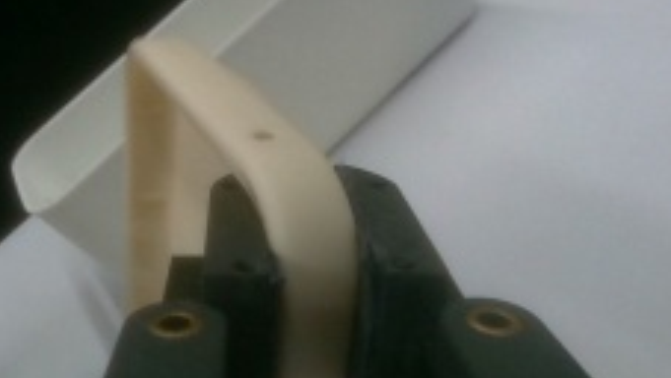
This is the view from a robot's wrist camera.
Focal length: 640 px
**Estimate the true distance between point [489, 90] and point [418, 373]. Give it in centimeters. Digits only.**
27.8

**Which of these is closer to the viewer: point [619, 160] or point [255, 349]?**
point [255, 349]

**Depth to point [589, 181], please. Give it in centimeters. Digits only.**
27.4

**Answer this for the image: point [314, 284] closer to the camera than point [110, 317]? Yes or no?**
yes

**What's the spatial distance between point [255, 349] and point [314, 284]? Give it in centimeters. Digits only.**
1.1

**distance camera point [418, 373]
Give it in centimeters. Digits only.**
7.9

**Would point [489, 90] be more than 80 cm from the camera in this shot? Yes or no?**
no

**How distant is point [110, 317] from point [589, 181]? Give it in centimeters. Digits only.**
25.9

